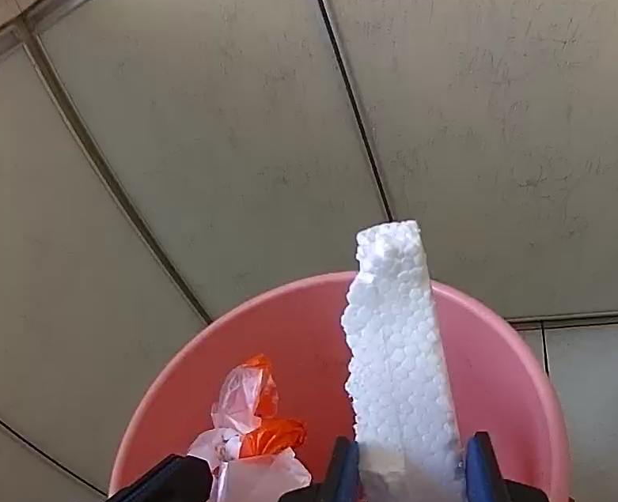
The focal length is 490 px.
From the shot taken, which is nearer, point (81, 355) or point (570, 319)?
point (81, 355)

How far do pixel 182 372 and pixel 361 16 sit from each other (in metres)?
0.379

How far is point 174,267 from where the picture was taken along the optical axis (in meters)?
0.794

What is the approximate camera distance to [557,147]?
0.494 metres

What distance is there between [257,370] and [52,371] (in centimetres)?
49.9

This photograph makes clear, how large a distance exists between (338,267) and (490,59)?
37.3cm

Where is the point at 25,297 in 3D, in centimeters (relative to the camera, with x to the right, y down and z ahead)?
(-35.8, 4.2, 53.3)

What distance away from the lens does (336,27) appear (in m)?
0.471

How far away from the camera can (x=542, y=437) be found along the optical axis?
6.56 inches

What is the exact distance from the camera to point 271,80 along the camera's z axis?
1.739 feet

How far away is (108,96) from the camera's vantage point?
23.08 inches

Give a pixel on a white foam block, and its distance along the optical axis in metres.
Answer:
[400,370], 0.124 metres

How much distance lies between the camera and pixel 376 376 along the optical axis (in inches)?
4.94

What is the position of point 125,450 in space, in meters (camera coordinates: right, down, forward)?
(-0.105, 0.102, 0.237)

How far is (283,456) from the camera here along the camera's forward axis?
167 millimetres

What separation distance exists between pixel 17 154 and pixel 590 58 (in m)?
0.665

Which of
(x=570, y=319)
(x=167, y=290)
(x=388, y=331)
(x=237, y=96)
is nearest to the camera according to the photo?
(x=388, y=331)

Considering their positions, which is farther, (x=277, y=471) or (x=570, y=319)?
(x=570, y=319)
